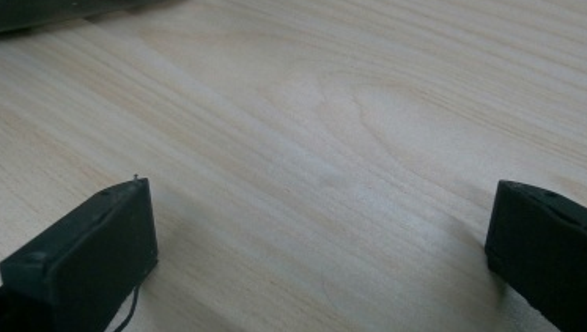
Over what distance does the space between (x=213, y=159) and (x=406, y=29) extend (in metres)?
0.094

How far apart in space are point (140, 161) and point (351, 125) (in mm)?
71

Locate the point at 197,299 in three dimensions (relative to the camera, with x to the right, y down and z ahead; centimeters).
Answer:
(-2.6, 3.6, 9.1)

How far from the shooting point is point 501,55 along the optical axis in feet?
0.434

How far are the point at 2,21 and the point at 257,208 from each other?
4.76 inches

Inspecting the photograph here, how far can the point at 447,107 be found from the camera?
12.1cm

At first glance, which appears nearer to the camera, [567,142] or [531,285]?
[531,285]

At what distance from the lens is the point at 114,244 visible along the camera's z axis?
65mm

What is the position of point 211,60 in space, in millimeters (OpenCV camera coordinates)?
(-31, -40, 130)

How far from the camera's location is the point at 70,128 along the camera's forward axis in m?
0.116

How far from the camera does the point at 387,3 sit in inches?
5.72

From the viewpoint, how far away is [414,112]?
12.0 centimetres

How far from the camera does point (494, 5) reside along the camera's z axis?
5.72 inches

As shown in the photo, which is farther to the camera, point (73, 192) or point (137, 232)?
point (73, 192)

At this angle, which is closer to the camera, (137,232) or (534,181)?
(137,232)

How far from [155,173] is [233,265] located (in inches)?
1.55

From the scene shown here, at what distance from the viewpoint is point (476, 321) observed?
89mm
